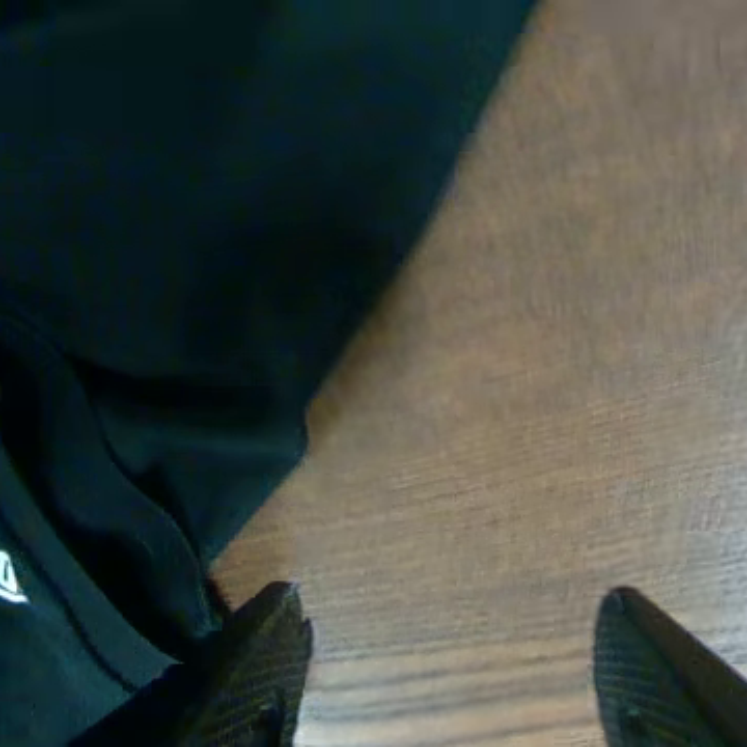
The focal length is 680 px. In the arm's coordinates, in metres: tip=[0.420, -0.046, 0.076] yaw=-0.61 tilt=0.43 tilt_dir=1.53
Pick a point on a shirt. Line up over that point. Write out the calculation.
Shirt: pixel (102, 557)
Spot straight below the gripper: (527, 483)
Offset right in the picture ≈ -0.115 m
Offset up in the picture ≈ -0.023 m
Picture right, in the arm's axes = (cos(yaw), sin(yaw)) = (cos(-0.61), sin(-0.61)) = (0.820, -0.573)
Picture up, in the arm's axes = (-sin(yaw), cos(yaw)) = (0.573, 0.820)
Move = offset right · picture right + offset up · picture up = -0.115 · (0.820, -0.573) + (-0.023) · (0.573, 0.820) = (-0.107, 0.047) m
New position = tip + move = (0.420, -0.046) + (-0.107, 0.047) = (0.313, 0.001) m
Length of the move = √((-0.107)² + 0.047²) = 0.117 m
Already lined up (within 0.02 m)? 0.117 ≥ 0.02, so no
